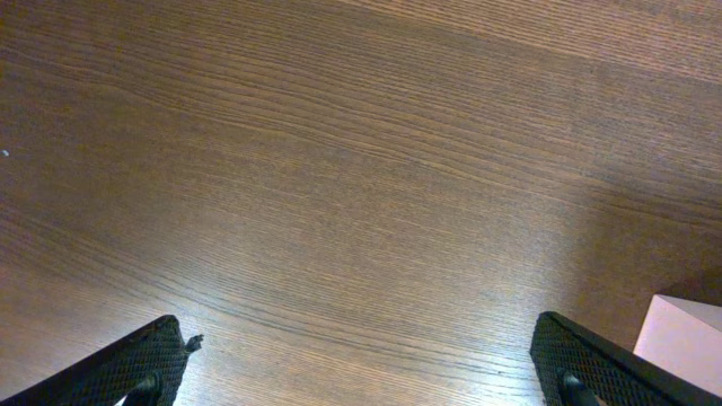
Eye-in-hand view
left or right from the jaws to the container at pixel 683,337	right
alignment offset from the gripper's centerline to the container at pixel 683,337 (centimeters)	right: 21.2, down: 11.3
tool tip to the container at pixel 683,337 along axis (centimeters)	10.7
